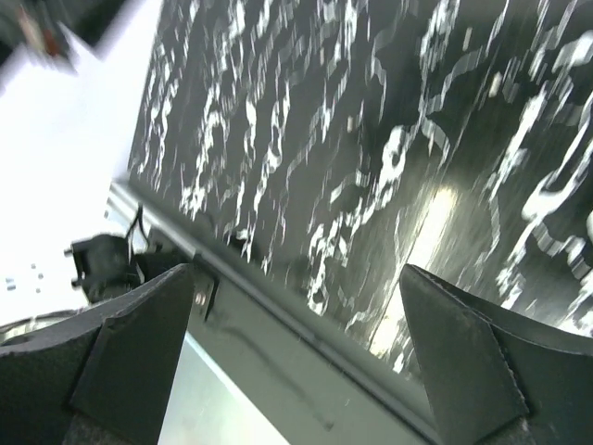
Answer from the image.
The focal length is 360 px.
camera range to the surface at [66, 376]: 0.07 m
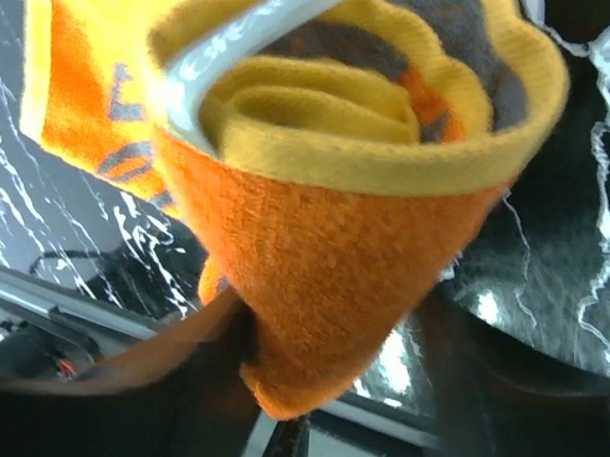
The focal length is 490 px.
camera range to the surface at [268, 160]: 0.08 m
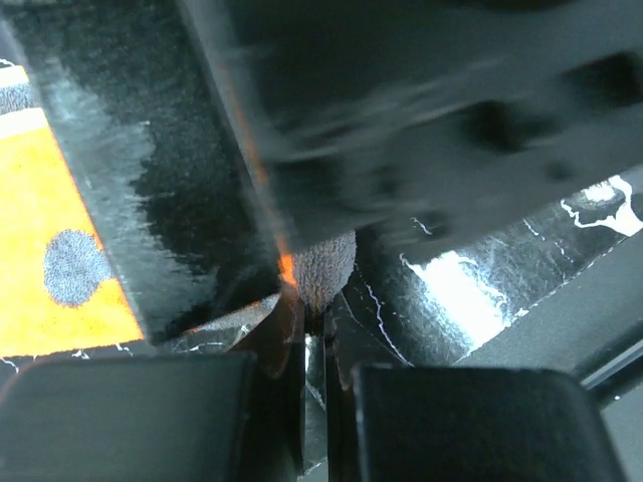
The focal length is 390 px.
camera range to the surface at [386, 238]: 0.16 m
